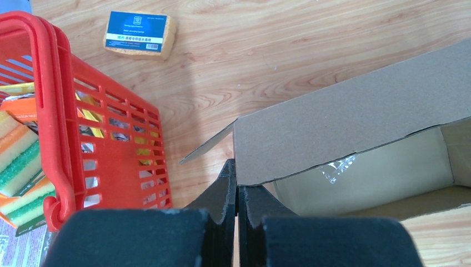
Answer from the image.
(1) What's the along-axis gap between the gripper tips and the basket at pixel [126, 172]?
A: 5.4 cm
B: 9.9 cm
Solution: A
(2) Hey, is the box at pixel [381, 124] within 20 cm of your fingertips right now?
A: Yes
B: No
Solution: A
(3) Tell me the sideways offset of the basket relative to the end effector.
A: right 12.4 cm
B: left 12.4 cm
Solution: B
